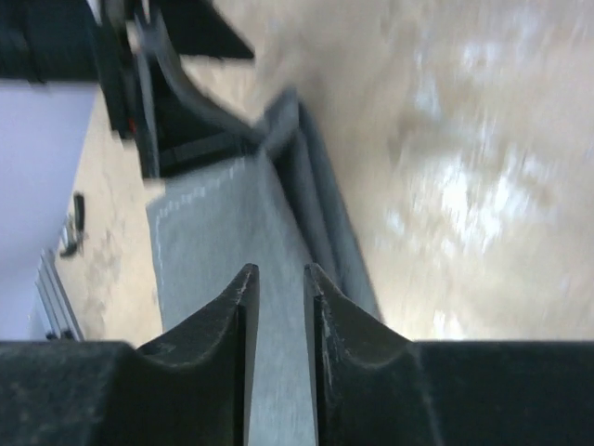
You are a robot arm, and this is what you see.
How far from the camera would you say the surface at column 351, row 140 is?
26.9 centimetres.

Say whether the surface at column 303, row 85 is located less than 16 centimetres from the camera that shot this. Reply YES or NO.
NO.

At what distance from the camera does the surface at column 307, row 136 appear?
28.2 centimetres.

